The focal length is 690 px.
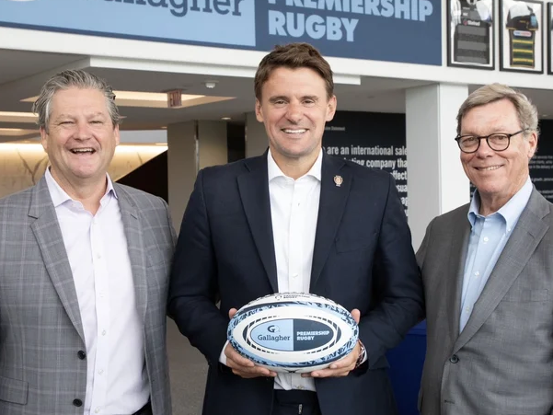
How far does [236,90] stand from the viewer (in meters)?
7.24

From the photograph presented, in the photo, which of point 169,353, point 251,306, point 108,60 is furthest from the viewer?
point 169,353

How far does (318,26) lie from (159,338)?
481cm

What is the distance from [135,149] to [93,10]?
987 cm

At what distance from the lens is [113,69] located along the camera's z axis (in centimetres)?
564

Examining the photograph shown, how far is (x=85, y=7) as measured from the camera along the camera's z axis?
5.21m

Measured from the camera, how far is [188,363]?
6.40 meters

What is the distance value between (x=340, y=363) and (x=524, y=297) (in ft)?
1.71

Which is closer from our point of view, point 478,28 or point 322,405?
point 322,405

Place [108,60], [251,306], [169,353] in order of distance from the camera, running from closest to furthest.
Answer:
[251,306]
[108,60]
[169,353]

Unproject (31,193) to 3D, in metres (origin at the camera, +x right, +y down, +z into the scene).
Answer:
(-0.68, -0.04, 1.95)

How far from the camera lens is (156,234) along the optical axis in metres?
2.10

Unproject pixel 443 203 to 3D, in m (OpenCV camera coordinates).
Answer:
(1.78, -0.04, 7.36)

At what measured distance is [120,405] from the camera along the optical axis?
1.90 metres

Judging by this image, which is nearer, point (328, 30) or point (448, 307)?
point (448, 307)

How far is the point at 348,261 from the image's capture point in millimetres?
1930

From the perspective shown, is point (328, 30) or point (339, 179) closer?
point (339, 179)

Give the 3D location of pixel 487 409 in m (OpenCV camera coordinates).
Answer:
(0.56, 0.54, 1.84)

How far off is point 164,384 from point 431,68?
18.7 ft

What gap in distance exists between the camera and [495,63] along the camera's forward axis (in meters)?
7.52

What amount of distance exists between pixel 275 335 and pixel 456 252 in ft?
2.07

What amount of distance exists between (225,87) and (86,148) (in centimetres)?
524

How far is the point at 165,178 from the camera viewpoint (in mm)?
13212
